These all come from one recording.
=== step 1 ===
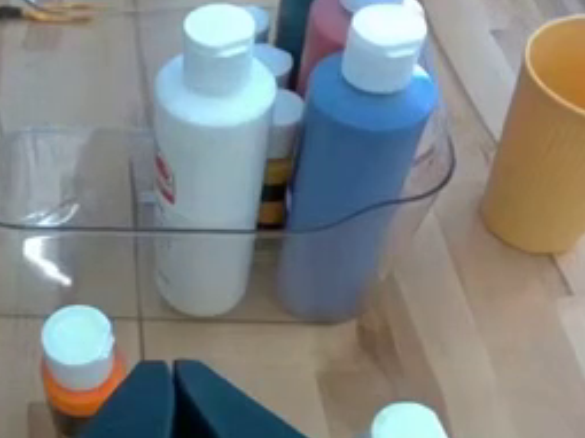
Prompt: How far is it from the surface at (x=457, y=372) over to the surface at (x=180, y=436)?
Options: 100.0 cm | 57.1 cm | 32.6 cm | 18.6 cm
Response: 32.6 cm

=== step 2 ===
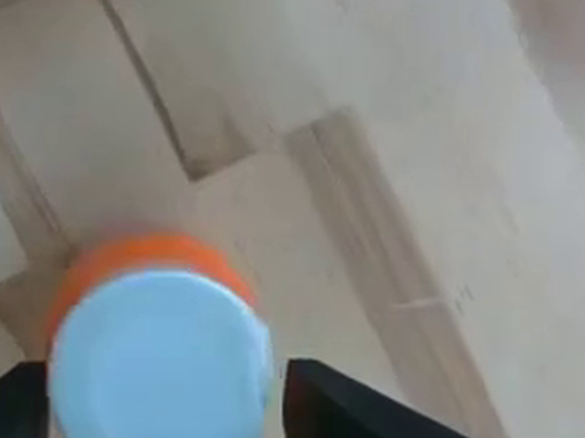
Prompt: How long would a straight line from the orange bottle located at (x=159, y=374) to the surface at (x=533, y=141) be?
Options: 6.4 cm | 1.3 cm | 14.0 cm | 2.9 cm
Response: 14.0 cm

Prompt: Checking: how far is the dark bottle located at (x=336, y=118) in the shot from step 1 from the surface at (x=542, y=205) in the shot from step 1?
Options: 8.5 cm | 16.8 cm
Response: 16.8 cm

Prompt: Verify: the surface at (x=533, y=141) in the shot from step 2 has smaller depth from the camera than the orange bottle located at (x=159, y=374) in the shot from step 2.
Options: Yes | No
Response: No

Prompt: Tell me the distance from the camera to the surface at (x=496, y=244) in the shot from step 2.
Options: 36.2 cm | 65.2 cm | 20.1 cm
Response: 20.1 cm

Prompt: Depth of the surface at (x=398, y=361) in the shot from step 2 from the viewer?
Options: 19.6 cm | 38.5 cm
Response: 19.6 cm

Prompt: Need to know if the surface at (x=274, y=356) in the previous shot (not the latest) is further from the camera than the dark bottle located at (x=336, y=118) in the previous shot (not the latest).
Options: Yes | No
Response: Yes

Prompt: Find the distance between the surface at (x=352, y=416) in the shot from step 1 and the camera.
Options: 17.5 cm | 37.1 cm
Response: 37.1 cm

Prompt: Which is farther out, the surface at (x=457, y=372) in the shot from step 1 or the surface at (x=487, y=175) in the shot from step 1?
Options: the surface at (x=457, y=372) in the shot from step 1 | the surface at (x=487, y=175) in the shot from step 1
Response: the surface at (x=487, y=175) in the shot from step 1

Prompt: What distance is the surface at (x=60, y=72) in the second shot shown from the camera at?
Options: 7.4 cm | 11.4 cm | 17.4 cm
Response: 17.4 cm

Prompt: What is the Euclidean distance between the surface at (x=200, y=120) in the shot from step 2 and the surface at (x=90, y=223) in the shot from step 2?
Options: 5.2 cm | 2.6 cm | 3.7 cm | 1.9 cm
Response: 3.7 cm

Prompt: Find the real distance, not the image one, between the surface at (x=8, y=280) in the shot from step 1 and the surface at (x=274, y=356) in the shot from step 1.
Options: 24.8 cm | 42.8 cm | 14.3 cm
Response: 14.3 cm

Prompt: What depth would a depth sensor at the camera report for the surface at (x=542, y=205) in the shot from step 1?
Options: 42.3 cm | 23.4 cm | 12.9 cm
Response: 42.3 cm

